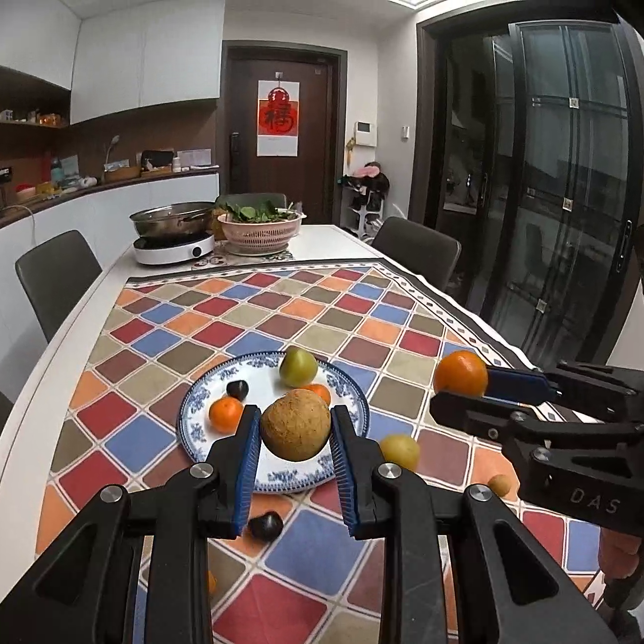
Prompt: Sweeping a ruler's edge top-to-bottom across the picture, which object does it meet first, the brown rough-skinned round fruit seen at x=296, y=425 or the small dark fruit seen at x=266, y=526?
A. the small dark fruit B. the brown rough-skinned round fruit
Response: B

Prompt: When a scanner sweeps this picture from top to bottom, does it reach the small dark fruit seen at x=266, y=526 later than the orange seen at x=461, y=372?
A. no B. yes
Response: B

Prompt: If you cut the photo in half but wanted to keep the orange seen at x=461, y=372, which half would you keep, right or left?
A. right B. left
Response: A

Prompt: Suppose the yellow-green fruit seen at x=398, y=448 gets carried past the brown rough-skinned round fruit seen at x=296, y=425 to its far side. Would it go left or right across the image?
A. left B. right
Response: A

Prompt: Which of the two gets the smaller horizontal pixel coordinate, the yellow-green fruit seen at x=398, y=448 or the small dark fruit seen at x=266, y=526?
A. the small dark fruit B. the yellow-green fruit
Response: A

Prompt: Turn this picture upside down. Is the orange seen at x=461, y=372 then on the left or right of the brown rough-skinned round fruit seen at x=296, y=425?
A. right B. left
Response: B

